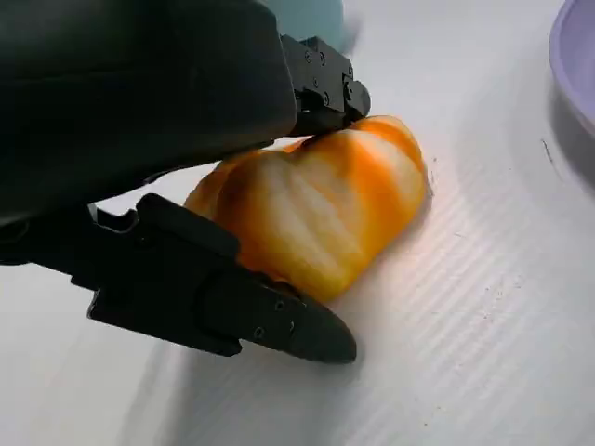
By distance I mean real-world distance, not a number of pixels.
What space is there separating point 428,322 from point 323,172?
0.203 ft

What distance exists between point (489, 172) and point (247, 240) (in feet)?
0.32

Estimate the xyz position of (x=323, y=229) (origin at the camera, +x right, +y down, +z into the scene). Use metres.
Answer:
(0.007, 0.002, 0.125)

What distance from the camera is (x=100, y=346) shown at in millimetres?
195

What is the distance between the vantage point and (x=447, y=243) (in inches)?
5.28

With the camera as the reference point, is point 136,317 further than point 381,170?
No

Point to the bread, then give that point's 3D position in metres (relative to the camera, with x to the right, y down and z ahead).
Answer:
(322,214), at (0.007, -0.004, 0.126)

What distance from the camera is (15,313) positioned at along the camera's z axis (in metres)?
0.26

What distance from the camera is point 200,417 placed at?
0.14 meters

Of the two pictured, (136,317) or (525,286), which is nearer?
(136,317)

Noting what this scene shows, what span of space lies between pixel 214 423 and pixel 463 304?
3.93 inches

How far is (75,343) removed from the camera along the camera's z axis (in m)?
0.21

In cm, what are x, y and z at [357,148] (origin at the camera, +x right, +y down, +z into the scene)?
(2.0, -2.7, 13.0)

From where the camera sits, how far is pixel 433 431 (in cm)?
10.2

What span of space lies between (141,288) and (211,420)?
0.270 feet

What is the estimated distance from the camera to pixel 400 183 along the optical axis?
0.13 m

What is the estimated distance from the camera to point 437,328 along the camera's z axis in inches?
4.64

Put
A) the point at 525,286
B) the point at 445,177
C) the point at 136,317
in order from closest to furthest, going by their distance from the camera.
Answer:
the point at 136,317, the point at 525,286, the point at 445,177
